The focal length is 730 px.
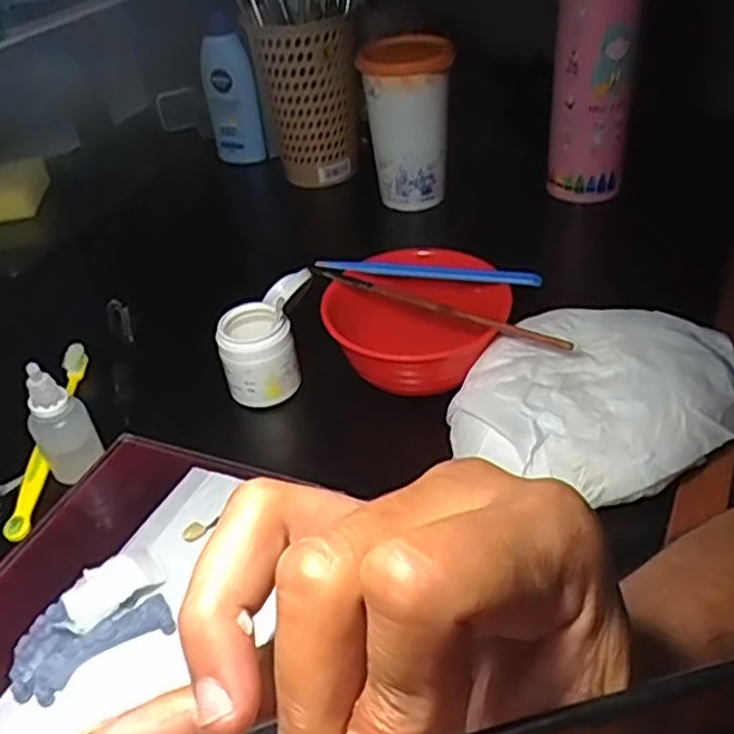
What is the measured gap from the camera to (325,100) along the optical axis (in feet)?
2.093

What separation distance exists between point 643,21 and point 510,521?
51.7cm

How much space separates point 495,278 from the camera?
442mm

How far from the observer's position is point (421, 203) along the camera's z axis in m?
0.632

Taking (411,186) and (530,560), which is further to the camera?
(411,186)

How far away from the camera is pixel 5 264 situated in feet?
2.026

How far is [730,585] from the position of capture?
0.241 metres

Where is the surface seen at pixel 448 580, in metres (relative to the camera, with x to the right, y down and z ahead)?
(0.015, 0.039, 0.133)

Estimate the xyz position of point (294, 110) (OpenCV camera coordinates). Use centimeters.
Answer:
(-6.3, -22.4, 64.1)

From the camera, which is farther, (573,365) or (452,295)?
(452,295)

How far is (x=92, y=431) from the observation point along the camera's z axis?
0.421m

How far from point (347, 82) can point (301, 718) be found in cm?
58.2

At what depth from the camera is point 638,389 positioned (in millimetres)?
377

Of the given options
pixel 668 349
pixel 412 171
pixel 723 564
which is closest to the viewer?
pixel 723 564

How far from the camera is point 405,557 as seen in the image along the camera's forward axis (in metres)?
0.135

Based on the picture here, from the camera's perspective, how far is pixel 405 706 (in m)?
0.139

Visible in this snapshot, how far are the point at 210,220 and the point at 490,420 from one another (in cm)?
43.7

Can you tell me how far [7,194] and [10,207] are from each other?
0.012 m

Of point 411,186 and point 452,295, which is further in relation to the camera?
point 411,186

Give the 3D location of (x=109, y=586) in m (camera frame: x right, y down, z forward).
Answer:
(-0.117, 0.099, 0.332)

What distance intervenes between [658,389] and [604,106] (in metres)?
0.292

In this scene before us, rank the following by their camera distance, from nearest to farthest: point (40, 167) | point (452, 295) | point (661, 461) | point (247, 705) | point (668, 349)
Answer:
point (247, 705)
point (661, 461)
point (668, 349)
point (452, 295)
point (40, 167)

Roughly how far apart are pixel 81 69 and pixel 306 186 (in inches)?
12.40
